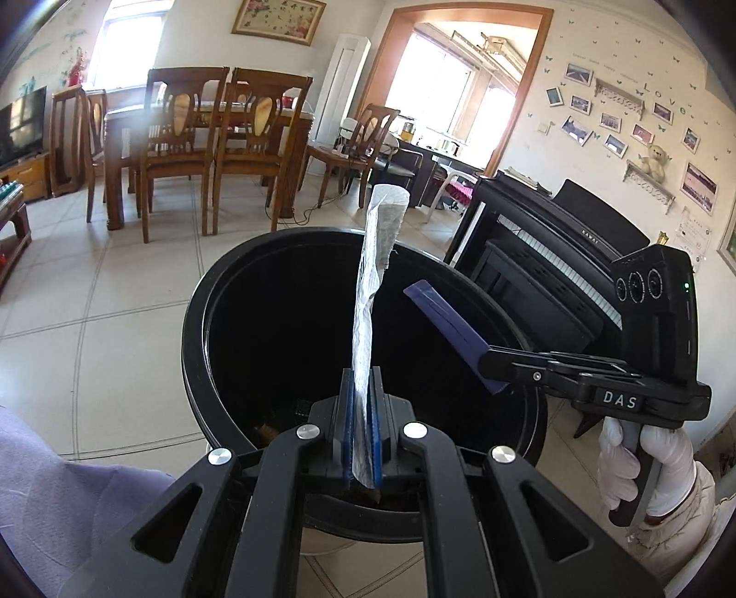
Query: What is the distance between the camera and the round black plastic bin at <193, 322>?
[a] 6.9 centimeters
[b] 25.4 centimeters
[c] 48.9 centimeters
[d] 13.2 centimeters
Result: [d] 13.2 centimeters
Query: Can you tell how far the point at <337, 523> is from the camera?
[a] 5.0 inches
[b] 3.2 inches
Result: [b] 3.2 inches
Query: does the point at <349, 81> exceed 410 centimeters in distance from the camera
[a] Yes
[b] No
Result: [b] No
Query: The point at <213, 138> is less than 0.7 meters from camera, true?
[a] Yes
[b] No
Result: [b] No
